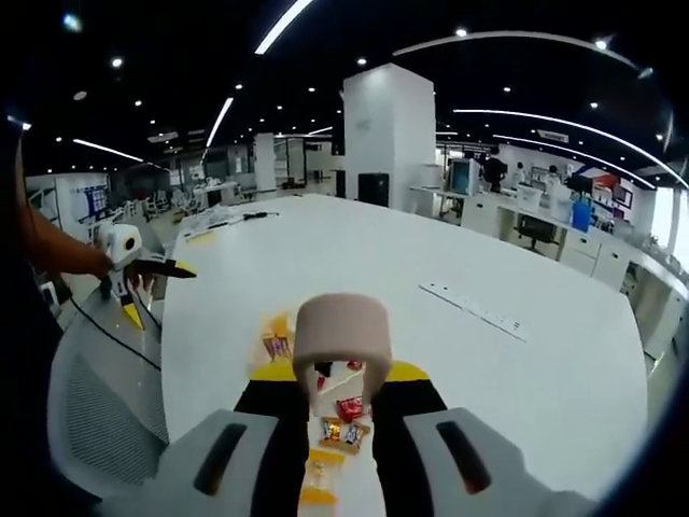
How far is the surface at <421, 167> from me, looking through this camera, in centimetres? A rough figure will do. 258cm.
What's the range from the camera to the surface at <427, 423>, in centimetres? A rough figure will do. 5cm.
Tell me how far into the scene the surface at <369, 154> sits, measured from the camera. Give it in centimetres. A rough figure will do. 303cm.
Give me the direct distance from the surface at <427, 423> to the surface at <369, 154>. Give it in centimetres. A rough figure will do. 340cm.
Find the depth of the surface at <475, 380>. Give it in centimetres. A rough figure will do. 27cm.
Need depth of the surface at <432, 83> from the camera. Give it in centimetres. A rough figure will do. 265cm.
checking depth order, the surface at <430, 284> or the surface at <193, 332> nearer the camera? The surface at <193, 332>.
